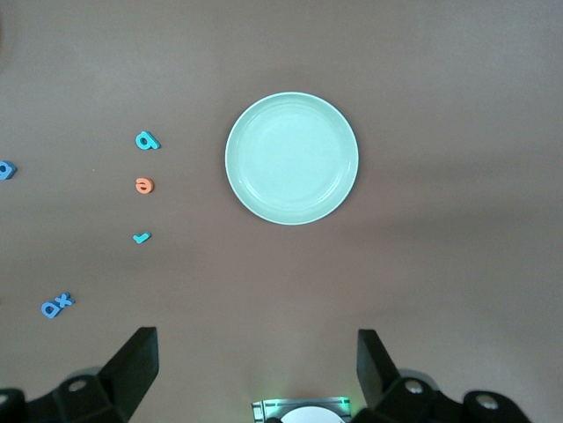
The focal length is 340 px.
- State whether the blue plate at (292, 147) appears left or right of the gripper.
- Right.
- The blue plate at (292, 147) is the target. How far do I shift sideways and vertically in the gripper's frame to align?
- Right 1.1 inches / up 4.6 inches.
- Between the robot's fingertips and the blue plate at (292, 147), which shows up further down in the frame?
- The robot's fingertips.
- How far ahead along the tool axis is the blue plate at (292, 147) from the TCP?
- 14.8 inches.
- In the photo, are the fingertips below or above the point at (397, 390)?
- Above.
